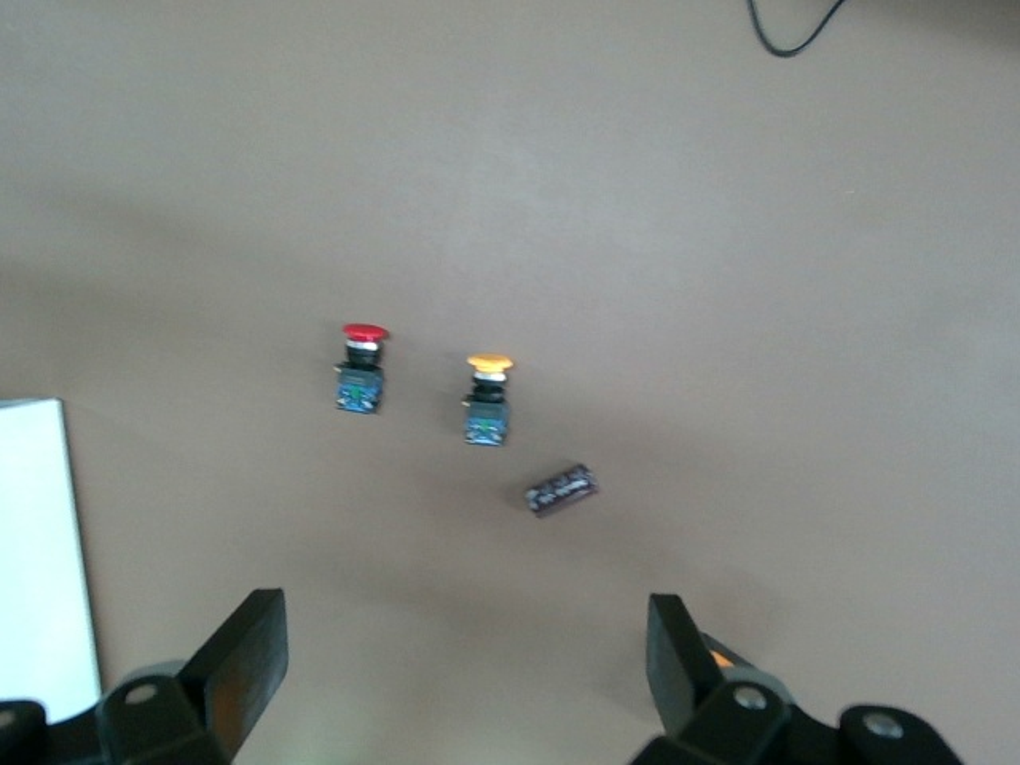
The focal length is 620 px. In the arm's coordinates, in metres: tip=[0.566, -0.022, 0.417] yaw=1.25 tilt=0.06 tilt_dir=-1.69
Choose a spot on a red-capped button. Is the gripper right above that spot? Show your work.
Red-capped button: pixel (362, 333)
Spot straight below the gripper: (525, 391)
Gap right in the picture: about -0.144 m
Gap up in the picture: about 0.056 m
Picture right, in the arm's axes = (cos(yaw), sin(yaw)) = (cos(1.25), sin(1.25)) = (0.315, 0.949)
Picture up, in the arm's axes = (-sin(yaw), cos(yaw)) = (-0.949, 0.315)
Move = gap right * picture right + gap up * picture up = -0.144 * (0.315, 0.949) + 0.056 * (-0.949, 0.315) = (-0.099, -0.119) m
Goal = tip + move = (0.566, -0.022) + (-0.099, -0.119) = (0.467, -0.141) m
Length of the move = sqrt((-0.099)^2 + (-0.119)^2) = 0.155 m
Lined up (within 0.02 m)? 0.155 >= 0.02, so no
